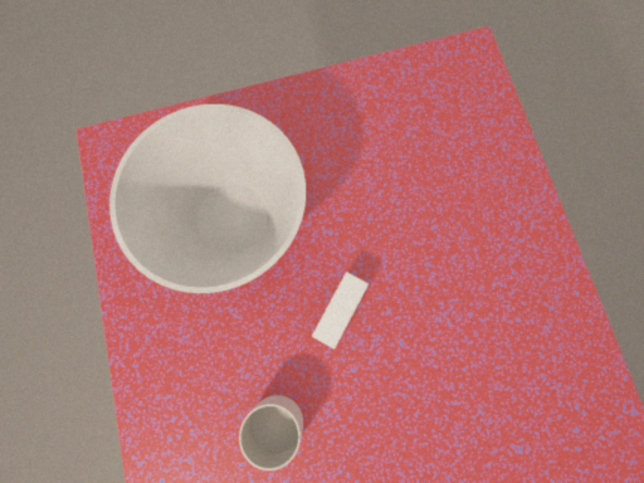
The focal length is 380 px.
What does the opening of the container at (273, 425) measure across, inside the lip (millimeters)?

50

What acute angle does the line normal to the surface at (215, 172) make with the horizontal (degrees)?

31

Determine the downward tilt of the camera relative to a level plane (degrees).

79

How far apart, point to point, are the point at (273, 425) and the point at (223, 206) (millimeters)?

229

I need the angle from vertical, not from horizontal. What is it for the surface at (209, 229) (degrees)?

90

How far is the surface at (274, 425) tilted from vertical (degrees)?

90

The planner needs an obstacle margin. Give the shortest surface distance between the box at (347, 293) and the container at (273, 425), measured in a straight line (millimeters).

64

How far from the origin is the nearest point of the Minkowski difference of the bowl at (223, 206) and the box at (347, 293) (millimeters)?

70

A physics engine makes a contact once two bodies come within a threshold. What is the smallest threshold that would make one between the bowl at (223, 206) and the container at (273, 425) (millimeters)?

110

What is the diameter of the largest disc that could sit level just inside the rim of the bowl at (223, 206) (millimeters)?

162

